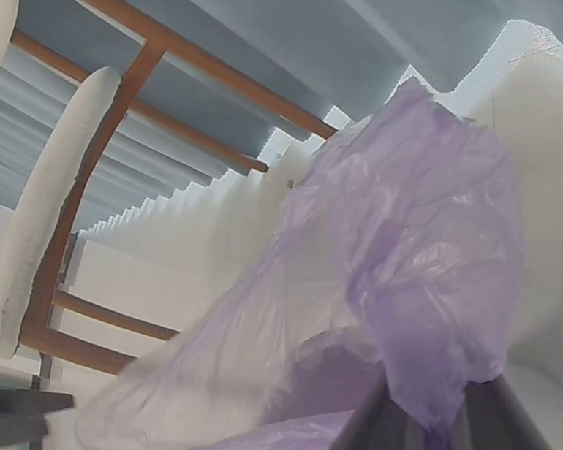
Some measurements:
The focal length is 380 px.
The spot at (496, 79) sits 45cm from the camera.
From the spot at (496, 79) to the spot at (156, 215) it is 133cm.
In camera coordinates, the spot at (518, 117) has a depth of 41cm.
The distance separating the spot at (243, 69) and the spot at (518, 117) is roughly 42cm.
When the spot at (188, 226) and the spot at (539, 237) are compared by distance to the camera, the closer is the spot at (539, 237).
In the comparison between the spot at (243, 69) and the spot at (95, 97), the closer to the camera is the spot at (95, 97).
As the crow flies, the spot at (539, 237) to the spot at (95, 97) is 55cm.
